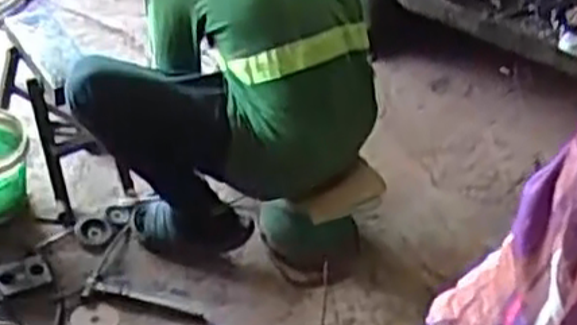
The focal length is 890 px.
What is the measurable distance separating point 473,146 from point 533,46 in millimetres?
259

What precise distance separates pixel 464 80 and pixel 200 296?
93.6cm

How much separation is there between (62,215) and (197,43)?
1.525ft

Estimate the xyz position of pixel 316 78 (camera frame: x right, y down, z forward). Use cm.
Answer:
(4.7, -14.3, 153.5)

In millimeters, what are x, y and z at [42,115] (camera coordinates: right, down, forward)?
(-495, -95, 1769)

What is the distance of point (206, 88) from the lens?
1.54 metres

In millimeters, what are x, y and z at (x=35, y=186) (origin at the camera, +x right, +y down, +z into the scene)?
(-531, 51, 1843)

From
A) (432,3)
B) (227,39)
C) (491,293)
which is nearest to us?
(491,293)

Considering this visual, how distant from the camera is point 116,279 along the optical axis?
66.49 inches

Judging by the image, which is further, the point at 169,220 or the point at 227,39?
the point at 169,220

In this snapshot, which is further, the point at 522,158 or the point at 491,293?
the point at 522,158

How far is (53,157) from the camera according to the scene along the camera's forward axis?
180.0 centimetres

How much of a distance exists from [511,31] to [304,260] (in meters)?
0.80

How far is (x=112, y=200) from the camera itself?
5.977ft

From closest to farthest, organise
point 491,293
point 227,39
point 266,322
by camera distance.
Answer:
point 491,293, point 227,39, point 266,322

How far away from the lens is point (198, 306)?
166.5 cm

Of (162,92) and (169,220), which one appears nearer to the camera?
(162,92)

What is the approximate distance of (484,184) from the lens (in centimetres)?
199.7

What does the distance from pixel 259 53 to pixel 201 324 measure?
1.694 feet

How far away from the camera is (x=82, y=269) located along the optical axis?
1655 mm

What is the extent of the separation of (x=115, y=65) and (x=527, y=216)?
1164 millimetres

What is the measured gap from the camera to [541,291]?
31.1 centimetres

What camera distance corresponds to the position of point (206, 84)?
1.54m
